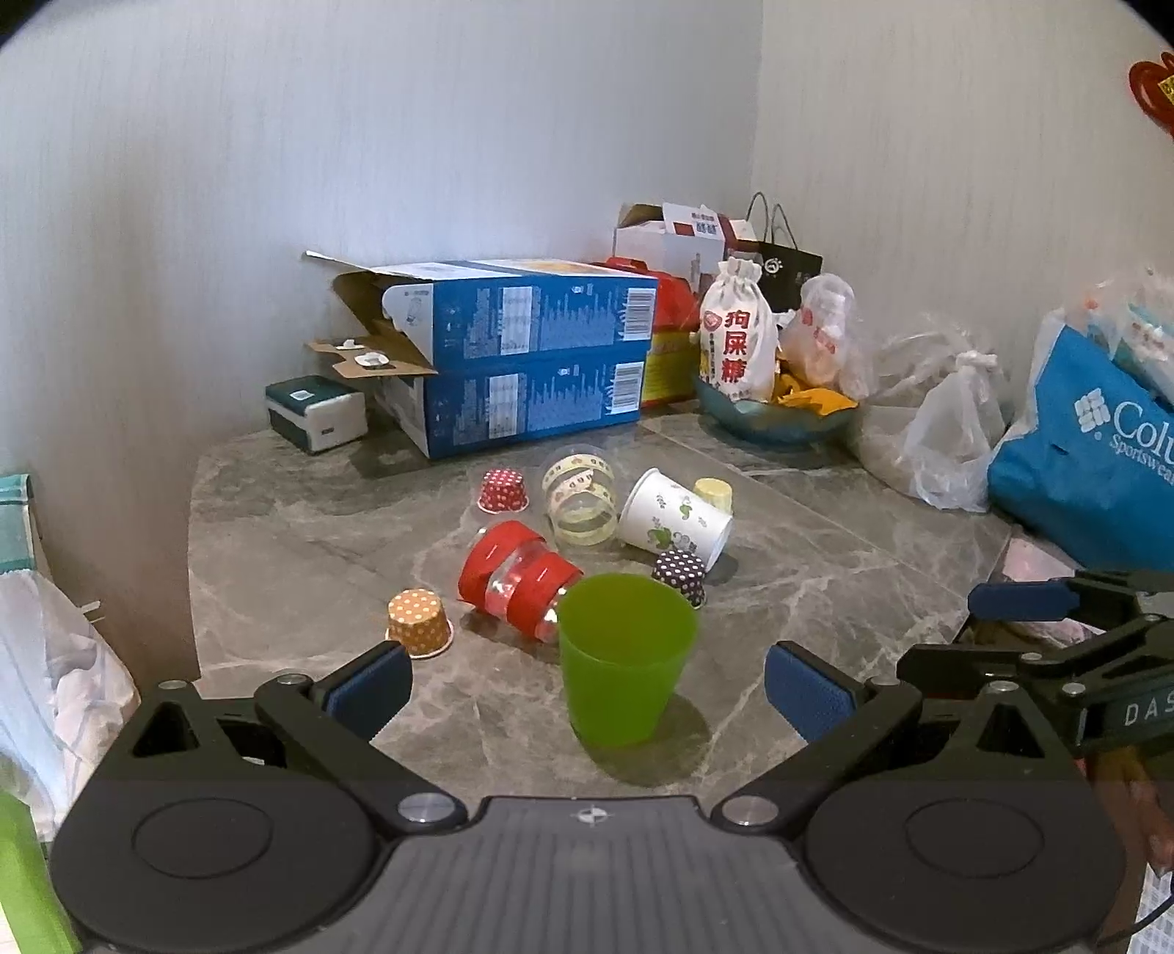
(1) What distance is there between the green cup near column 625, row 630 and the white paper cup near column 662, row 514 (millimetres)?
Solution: 153 millimetres.
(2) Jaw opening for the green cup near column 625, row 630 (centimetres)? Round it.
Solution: 6 centimetres.
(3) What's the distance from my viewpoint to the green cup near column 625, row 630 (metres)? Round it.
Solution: 0.31 metres.
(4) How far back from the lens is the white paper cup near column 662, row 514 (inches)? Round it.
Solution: 17 inches.
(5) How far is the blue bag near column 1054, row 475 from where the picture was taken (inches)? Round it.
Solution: 19 inches.
